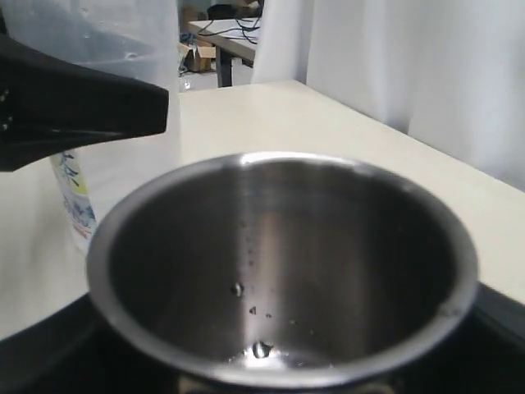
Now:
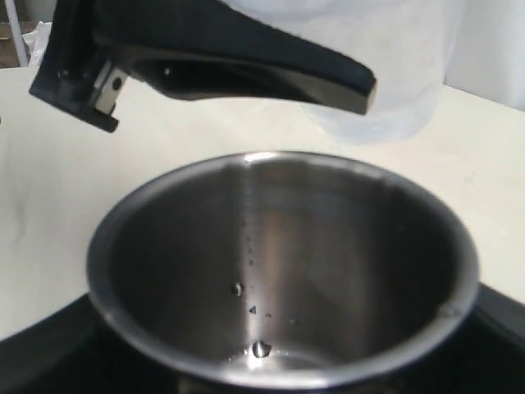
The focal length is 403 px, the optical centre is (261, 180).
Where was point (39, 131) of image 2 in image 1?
out of view
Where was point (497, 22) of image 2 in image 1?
[459, 80]
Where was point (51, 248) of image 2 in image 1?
out of view
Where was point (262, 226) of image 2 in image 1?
moved
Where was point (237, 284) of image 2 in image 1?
moved
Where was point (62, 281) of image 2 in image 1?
out of view
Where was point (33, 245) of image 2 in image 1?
out of view
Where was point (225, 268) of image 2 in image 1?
moved
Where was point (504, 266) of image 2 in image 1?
out of view
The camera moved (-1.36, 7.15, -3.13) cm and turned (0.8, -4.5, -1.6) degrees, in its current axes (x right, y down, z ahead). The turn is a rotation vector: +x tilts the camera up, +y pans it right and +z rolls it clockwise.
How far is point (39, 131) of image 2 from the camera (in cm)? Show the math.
In image 1: out of view, so can't triangulate
Estimated depth ≈ 32.3 cm
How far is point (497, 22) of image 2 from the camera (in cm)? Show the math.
In image 1: (459, 80)
Lens distortion: small
Corrected for the turn = (459, 80) rotated by (-0.8, 4.5, 1.6) degrees = (502, 88)
Parallax in y = 88 - 22 = 66 px
Pixels from centre = 88 - 180 = -92 px
Depth = (focal length × move down - pixels from centre × move ahead) / parallax = (403 × 7.15 - (-92) × (-3.13)) / 66 = (2881.45 - 287.96) / 66 = 2593.49 / 66 = 39.3 cm
